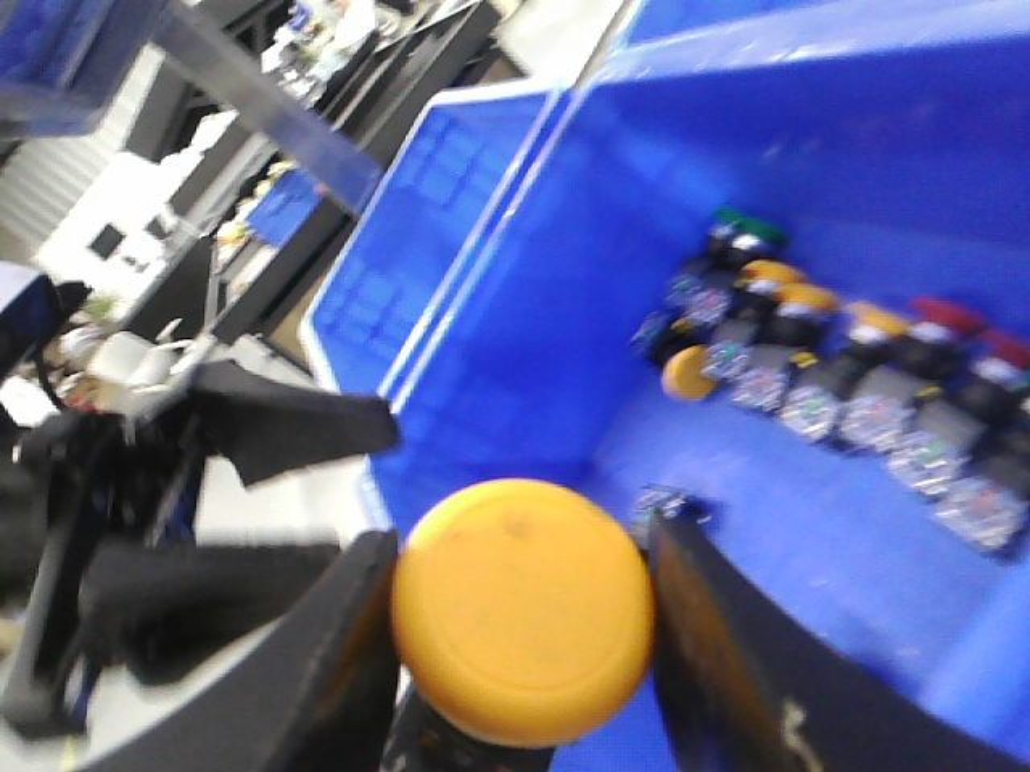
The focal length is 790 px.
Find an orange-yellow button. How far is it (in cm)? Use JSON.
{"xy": [523, 618], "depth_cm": 10.5}
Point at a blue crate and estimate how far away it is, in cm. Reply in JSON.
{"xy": [773, 193], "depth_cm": 52.1}
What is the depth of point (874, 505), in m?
0.377
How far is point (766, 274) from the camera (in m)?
0.507
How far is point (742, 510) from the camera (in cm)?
46.3
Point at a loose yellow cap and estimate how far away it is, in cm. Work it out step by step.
Pixel: (691, 375)
Edges: (680, 353), (695, 399)
Size in pixels = √((695 − 680)² + (399 − 353)²) = 48 px
Real size ≈ 3.5 cm
Distance from the camera = focal length × real size ÷ size in pixels = 790 × 3.5 ÷ 48 = 57.6 cm
